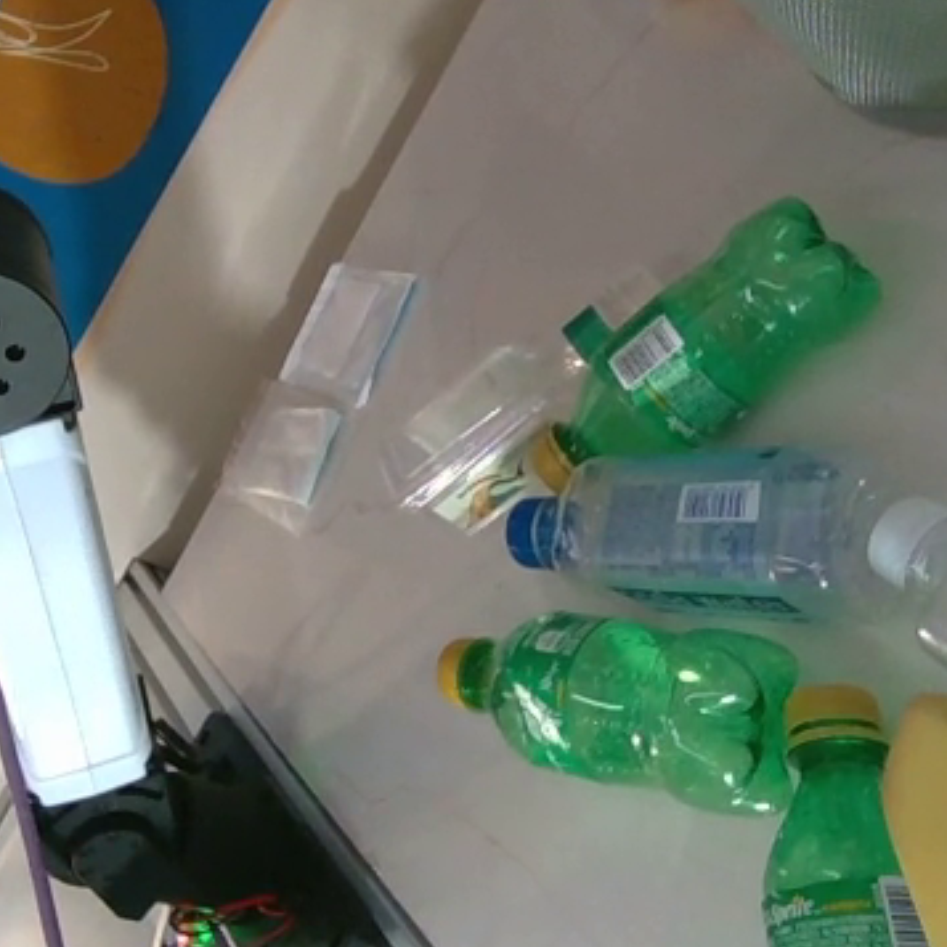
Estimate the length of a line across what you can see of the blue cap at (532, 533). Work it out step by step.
Actual size ≈ 3.0 cm
Endpoints: (528, 565), (537, 496)
Size in pixels = sqrt((537 - 528)^2 + (565 - 496)^2) = 70 px
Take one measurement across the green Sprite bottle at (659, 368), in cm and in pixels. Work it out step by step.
Actual size ≈ 14.9 cm
Endpoints: (547, 432), (856, 257)
Size in pixels = sqrt((856 - 547)^2 + (432 - 257)^2) = 355 px
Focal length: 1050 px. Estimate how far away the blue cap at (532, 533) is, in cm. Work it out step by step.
Depth = focal length * actual size / size in pixels = 1050 * 3.0 / 70 = 45.0 cm
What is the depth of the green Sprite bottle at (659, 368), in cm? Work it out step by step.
Depth = focal length * actual size / size in pixels = 1050 * 14.9 / 355 = 44.1 cm
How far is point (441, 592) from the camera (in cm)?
55.0
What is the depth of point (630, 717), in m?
0.368
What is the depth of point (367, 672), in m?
0.568
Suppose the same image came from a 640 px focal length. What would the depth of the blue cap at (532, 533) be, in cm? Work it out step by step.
Depth = focal length * actual size / size in pixels = 640 * 3.0 / 70 = 27.4 cm
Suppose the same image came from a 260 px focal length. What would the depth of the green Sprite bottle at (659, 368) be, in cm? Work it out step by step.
Depth = focal length * actual size / size in pixels = 260 * 14.9 / 355 = 10.9 cm
